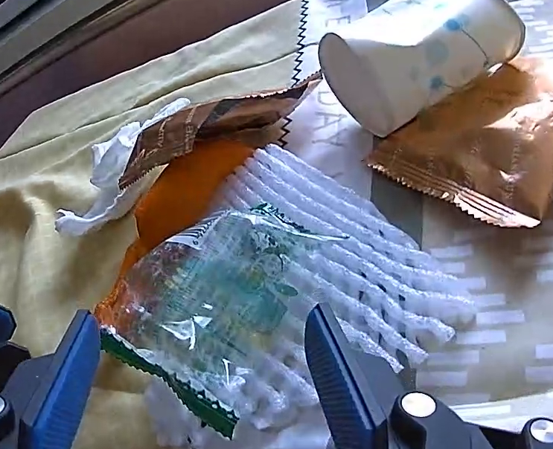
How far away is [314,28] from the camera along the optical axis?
0.30 meters

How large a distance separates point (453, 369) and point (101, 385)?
138 mm

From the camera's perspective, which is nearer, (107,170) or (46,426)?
(46,426)

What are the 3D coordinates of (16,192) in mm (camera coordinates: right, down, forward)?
(-198, -23, 308)

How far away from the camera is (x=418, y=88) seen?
7.10 inches

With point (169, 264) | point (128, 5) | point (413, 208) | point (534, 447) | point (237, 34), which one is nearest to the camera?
point (534, 447)

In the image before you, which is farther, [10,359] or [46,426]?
[10,359]

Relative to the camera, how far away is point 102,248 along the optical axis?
0.24 metres

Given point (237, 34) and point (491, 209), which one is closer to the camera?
point (491, 209)

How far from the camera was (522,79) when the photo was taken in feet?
0.58

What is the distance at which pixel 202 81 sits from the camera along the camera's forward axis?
33.5 cm

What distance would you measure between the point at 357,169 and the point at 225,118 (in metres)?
0.07

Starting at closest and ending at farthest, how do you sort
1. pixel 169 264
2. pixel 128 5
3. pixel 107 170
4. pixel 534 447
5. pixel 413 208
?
pixel 534 447, pixel 169 264, pixel 413 208, pixel 107 170, pixel 128 5

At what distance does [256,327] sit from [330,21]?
24.4 cm

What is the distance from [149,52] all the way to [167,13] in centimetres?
6.7

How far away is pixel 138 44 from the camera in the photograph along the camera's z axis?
0.60m

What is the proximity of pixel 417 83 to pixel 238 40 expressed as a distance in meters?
0.21

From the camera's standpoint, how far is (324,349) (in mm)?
108

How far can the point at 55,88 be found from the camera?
63.6 cm

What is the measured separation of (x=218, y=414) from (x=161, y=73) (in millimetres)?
326

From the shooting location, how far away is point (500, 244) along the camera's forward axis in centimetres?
15.0

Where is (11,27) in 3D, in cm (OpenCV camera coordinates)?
(-49.3, -37.9, 70.5)

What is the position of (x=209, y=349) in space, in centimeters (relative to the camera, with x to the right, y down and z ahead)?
(-2.0, 3.9, 13.9)
